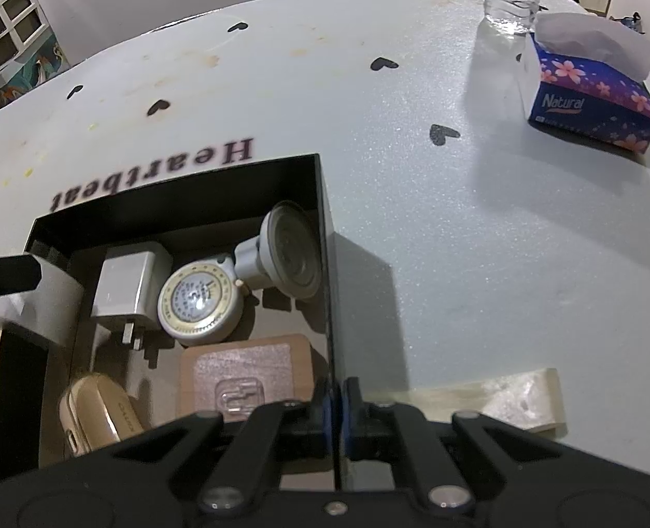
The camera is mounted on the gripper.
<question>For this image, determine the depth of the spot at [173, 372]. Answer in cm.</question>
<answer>That's 21cm.</answer>
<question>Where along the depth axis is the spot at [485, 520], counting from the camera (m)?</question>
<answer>The spot at [485, 520] sits about 0.04m away.</answer>
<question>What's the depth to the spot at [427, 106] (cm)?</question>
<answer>About 30cm from the camera.</answer>
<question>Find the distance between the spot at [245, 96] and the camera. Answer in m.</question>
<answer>Close to 0.34m.</answer>
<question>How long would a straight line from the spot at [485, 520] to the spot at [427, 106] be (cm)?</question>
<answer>Close to 32cm.</answer>
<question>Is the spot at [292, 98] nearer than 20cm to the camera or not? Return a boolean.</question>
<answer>False</answer>
